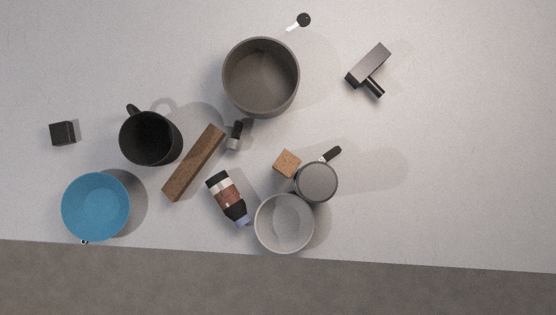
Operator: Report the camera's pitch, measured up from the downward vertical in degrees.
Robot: 4
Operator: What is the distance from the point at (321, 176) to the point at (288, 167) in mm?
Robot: 57
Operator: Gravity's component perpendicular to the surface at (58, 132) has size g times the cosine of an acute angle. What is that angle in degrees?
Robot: 0
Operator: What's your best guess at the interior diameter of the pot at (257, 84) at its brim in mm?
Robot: 126
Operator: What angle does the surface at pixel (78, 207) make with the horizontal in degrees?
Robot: 42
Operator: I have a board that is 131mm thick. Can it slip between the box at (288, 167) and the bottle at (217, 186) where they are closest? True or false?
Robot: False.
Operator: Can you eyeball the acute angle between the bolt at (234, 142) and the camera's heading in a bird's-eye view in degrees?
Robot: 12
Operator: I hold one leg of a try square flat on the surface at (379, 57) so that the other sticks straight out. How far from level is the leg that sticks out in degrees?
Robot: 90
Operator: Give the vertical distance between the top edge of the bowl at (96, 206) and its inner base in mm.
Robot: 25
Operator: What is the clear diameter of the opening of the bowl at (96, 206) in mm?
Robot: 119
